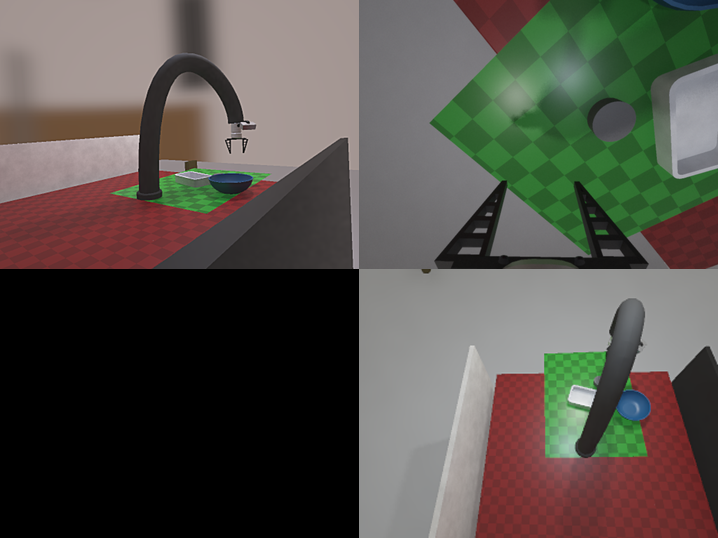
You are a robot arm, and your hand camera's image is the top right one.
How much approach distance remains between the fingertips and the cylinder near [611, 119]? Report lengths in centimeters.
8.5 cm

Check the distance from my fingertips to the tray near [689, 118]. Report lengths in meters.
0.243 m

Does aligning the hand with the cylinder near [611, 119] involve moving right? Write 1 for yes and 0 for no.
1

